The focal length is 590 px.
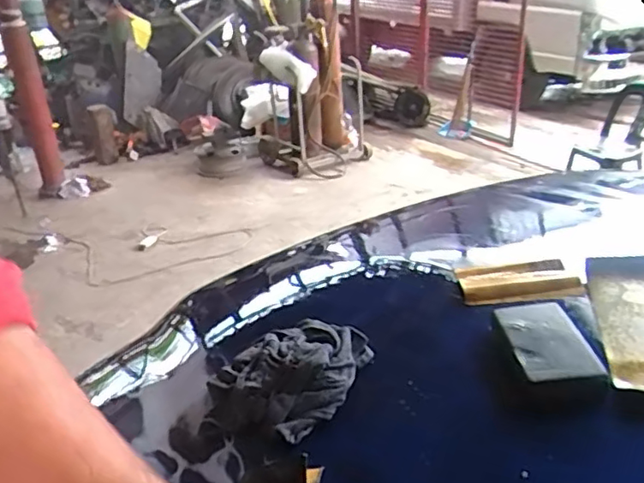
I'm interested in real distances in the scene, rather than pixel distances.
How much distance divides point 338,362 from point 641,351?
0.995 ft

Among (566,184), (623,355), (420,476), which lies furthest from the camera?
(566,184)

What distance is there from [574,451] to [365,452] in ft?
0.563

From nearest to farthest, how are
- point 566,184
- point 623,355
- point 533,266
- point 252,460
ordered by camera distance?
1. point 252,460
2. point 623,355
3. point 533,266
4. point 566,184

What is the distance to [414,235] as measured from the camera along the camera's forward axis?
1570 millimetres

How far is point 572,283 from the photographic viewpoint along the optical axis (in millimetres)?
717

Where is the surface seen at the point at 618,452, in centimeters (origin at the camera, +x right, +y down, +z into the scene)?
(23.6, 16.8, 46.4)

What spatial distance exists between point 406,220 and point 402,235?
66 millimetres

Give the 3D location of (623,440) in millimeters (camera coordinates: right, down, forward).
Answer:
(247, 163, 477)

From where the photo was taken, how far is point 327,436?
536mm

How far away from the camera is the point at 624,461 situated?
0.454m

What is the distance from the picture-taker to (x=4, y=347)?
281 mm

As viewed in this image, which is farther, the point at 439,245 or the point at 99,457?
the point at 439,245

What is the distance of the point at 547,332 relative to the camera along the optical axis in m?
0.590

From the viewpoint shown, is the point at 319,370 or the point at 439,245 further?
the point at 439,245

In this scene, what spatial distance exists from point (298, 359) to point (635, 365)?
1.079 feet

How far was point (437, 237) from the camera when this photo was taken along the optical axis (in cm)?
154.5

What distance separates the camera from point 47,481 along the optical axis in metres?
0.253

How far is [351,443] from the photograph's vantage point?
526 millimetres

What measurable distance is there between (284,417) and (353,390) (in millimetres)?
79

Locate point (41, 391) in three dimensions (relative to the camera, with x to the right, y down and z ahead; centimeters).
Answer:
(-13.0, 7.0, 27.7)

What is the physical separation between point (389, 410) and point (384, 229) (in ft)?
3.488

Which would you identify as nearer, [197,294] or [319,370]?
[319,370]
